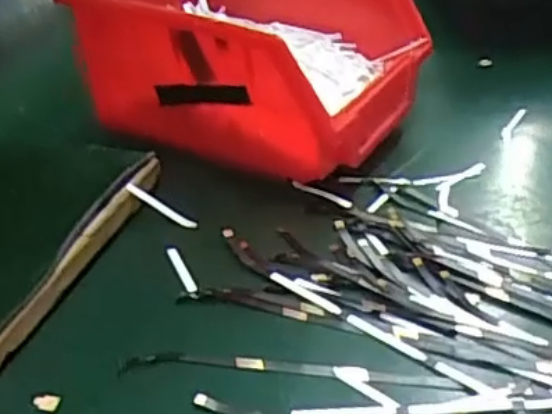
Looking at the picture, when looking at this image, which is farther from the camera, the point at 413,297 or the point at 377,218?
the point at 377,218

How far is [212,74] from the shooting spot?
1.130 ft

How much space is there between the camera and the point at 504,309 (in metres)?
0.284

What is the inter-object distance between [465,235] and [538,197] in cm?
4.7

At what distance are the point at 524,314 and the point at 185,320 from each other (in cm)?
12.0

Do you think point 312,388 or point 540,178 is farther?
point 540,178

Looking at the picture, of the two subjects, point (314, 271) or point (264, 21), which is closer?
point (314, 271)

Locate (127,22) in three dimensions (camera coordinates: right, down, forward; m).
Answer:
(-0.063, -0.078, 0.349)

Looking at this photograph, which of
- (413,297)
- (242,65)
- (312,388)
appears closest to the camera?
(312,388)

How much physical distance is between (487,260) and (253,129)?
0.375 feet

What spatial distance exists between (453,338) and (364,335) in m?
0.031

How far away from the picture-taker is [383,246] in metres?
0.318

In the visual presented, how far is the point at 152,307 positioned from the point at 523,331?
131 mm

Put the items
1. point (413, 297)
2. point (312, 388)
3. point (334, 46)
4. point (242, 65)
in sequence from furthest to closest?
point (334, 46), point (242, 65), point (413, 297), point (312, 388)

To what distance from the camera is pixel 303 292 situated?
296 millimetres

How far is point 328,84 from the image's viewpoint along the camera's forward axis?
369 mm

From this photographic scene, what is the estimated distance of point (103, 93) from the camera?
38.5cm

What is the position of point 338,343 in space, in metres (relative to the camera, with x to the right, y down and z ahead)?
(0.021, 0.046, 0.273)

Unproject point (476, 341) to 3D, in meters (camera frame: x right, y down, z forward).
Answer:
(0.068, 0.046, 0.270)

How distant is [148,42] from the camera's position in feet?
1.154

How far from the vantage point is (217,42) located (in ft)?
1.082

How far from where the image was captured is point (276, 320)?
0.284 meters

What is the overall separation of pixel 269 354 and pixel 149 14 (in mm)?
155
